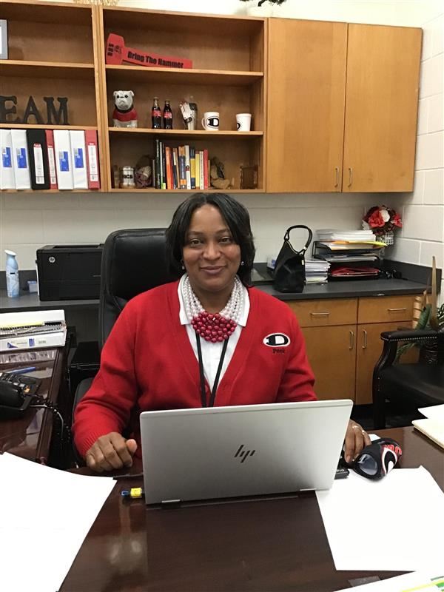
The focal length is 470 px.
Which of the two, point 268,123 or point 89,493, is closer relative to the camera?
point 89,493

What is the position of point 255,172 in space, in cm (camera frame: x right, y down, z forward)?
(22, -79, 304)

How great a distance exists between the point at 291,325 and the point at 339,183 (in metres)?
1.89

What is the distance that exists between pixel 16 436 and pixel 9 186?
191 centimetres

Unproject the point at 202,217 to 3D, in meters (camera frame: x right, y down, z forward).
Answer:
(-0.05, -0.22, 1.32)

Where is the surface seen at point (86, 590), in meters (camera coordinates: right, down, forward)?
(-0.20, 0.43, 0.69)

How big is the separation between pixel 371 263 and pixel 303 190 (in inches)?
28.2

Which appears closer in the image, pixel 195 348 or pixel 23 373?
pixel 195 348

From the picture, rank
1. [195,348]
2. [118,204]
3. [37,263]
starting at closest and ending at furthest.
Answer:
1. [195,348]
2. [37,263]
3. [118,204]

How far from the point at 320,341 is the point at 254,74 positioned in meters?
1.63

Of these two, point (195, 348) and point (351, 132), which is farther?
point (351, 132)

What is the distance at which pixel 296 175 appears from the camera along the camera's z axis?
2941mm

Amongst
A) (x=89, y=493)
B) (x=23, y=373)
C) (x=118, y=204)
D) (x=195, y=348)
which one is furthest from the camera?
(x=118, y=204)

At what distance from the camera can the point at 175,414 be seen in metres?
0.78

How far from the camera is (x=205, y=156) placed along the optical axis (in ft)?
9.52

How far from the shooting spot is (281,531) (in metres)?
0.82

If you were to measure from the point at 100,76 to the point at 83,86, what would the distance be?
0.32 m

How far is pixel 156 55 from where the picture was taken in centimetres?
280

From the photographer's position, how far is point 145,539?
0.80 m

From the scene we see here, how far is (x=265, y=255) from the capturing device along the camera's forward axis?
335 cm

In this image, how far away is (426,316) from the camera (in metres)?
2.62

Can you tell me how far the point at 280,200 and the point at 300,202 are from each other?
0.15 m

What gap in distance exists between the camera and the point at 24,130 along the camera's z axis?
2.58 meters
